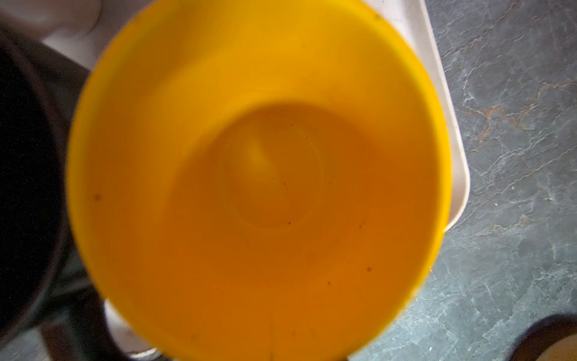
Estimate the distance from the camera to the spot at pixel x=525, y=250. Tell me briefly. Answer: Estimated at 163 mm.
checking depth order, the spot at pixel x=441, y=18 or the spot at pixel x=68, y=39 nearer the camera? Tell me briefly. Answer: Should be the spot at pixel x=68, y=39.
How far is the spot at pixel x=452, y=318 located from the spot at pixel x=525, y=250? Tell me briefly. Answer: roughly 78 mm
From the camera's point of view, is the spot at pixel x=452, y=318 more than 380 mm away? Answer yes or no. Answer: No
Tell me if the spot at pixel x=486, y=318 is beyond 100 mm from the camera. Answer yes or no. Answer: Yes
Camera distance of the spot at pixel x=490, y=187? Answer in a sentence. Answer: I'd estimate 159 mm.
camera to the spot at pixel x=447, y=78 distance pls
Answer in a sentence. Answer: That's 154 mm.
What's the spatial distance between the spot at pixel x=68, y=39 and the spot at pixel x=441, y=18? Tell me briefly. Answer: Looks like 255 mm.
